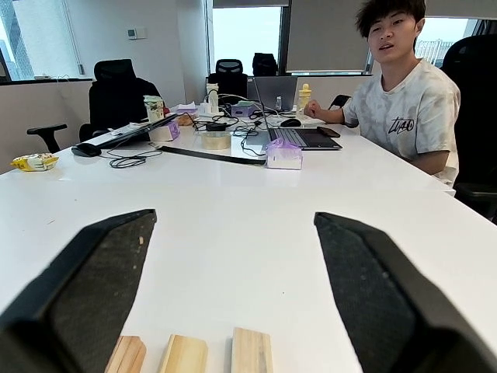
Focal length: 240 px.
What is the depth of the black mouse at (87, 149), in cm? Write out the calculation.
Real span ≈ 9.0 cm
Edge pixels: (71, 149), (100, 149)
Apparent span = 100 - 71 = 29 px
Depth = focal length * real span / apparent span = 240 * 9.0 / 29 = 74.5 cm
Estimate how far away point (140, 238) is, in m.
0.088
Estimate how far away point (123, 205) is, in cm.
47.4
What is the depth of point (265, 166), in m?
0.658
